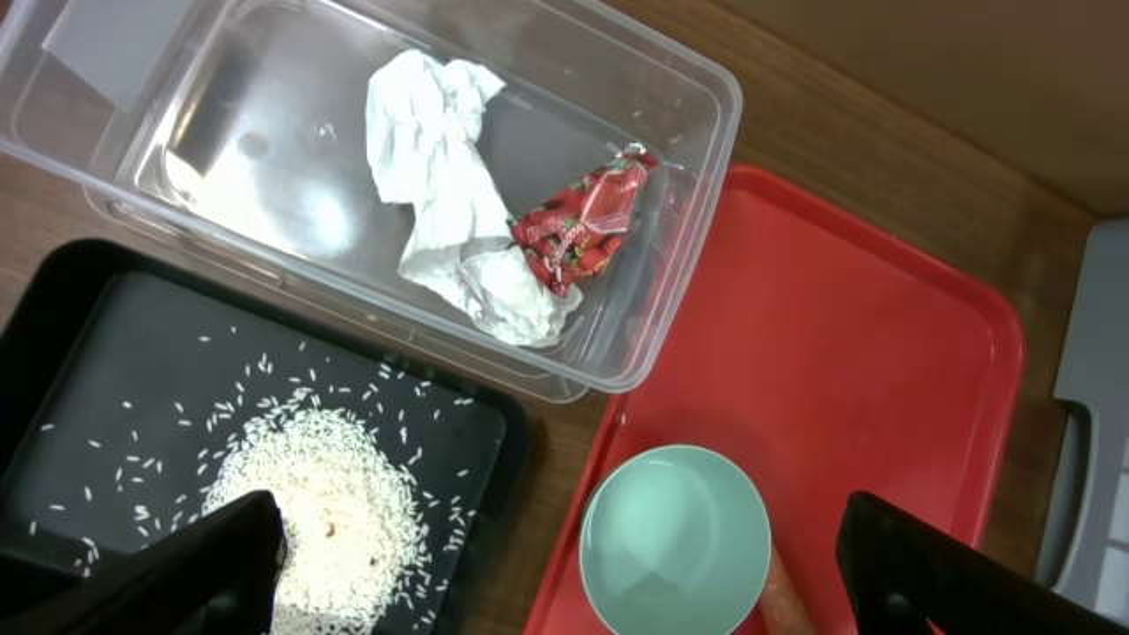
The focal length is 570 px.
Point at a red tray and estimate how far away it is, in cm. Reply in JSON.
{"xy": [840, 362], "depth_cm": 42.0}
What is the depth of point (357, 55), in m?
0.364
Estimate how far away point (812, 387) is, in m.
0.413
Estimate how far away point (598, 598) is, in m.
0.341
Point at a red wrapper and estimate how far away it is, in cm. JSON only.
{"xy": [570, 231], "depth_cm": 35.8}
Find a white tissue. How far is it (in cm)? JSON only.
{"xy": [429, 97], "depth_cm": 33.4}
